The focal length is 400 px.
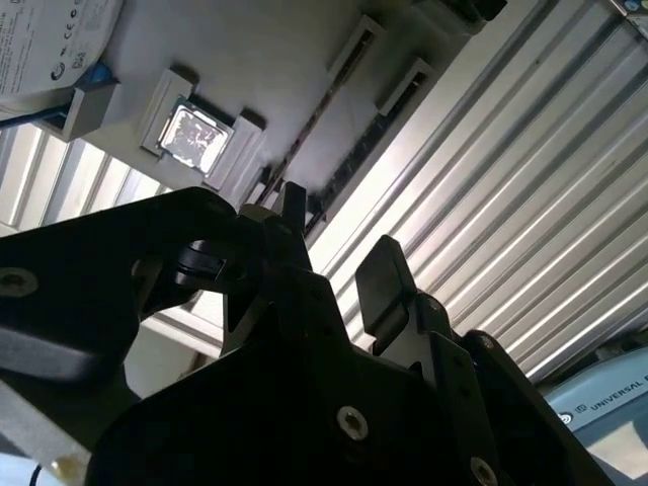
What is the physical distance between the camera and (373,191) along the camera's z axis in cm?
28.0

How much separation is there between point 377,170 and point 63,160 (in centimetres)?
21.4

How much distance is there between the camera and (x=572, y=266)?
31.2 centimetres

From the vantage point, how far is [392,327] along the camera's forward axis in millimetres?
122

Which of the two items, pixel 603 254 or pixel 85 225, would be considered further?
pixel 603 254

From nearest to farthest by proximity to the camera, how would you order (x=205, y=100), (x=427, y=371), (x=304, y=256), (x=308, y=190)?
(x=427, y=371) → (x=304, y=256) → (x=205, y=100) → (x=308, y=190)

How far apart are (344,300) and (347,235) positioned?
6.1 cm

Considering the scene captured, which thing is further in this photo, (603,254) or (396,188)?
(603,254)

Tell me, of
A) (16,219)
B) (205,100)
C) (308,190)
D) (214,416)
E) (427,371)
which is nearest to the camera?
(214,416)

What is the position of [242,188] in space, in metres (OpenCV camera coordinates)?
(-0.054, -0.036, 0.266)

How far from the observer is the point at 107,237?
0.270ft

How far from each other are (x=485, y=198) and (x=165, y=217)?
0.799 feet

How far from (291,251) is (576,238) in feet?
0.906

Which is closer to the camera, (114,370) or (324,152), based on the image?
(114,370)

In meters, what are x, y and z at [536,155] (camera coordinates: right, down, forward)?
(0.143, -0.059, 0.268)

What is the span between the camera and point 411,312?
0.385 feet

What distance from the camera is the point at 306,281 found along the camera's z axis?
9.2 cm

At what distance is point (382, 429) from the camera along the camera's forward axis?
65 millimetres

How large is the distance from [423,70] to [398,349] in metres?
0.166

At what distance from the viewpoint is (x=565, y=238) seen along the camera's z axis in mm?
299

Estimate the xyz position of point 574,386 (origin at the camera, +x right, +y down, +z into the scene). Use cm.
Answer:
(21.4, 12.3, 33.7)

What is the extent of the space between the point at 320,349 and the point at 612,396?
1.225 feet

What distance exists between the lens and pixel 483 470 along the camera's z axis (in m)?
0.066
